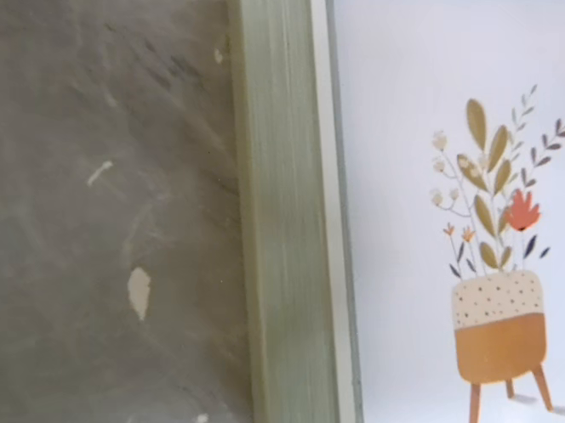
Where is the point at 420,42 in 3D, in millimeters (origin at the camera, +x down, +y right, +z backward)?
(-45, 40, -156)

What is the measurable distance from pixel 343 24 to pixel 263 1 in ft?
0.08

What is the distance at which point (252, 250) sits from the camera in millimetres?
142

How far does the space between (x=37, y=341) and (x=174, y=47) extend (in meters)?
0.07

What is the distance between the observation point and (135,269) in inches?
5.74

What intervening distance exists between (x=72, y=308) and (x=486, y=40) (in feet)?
0.43

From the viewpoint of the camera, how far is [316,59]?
14.4 cm

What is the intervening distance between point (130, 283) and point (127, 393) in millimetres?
25

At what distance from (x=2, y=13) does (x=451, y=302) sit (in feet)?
0.44

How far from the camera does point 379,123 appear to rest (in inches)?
6.09

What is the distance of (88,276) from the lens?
144 mm

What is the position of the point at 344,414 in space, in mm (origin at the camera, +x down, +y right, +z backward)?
(48, 17, -147)

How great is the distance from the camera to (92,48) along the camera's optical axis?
0.467ft

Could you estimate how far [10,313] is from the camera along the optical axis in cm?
14.1

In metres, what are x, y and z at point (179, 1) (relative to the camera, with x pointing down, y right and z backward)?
(-0.050, -0.025, -0.145)

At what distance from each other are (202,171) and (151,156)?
1.3 centimetres

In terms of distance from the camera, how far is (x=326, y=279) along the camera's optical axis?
145mm

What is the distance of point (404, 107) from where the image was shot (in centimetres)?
15.6
